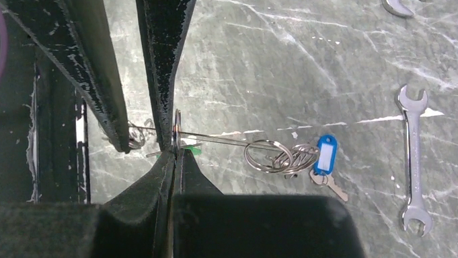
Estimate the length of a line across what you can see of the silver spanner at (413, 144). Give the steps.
Physical size ≈ 13.8 cm
Edge pixels: (412, 99), (417, 220)
Apparent size = sqrt((417 - 412)^2 + (220 - 99)^2) = 121 px
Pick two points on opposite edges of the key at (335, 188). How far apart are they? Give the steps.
Physical size ≈ 3.5 cm
Edge pixels: (327, 178), (345, 201)
Apparent size = sqrt((345 - 327)^2 + (201 - 178)^2) = 29 px
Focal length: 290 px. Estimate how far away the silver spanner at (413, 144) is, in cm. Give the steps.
Depth = focal length * physical size / apparent size = 290 * 13.8 / 121 = 33.1 cm
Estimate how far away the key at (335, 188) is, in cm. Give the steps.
Depth = focal length * physical size / apparent size = 290 * 3.5 / 29 = 35.0 cm
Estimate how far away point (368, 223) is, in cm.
33.4
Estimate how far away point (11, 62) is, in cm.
38.0
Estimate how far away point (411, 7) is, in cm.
36.1
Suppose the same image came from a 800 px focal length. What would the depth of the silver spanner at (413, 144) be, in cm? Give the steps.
Depth = focal length * physical size / apparent size = 800 * 13.8 / 121 = 91.2 cm
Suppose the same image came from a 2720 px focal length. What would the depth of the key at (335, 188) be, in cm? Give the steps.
Depth = focal length * physical size / apparent size = 2720 * 3.5 / 29 = 328.3 cm
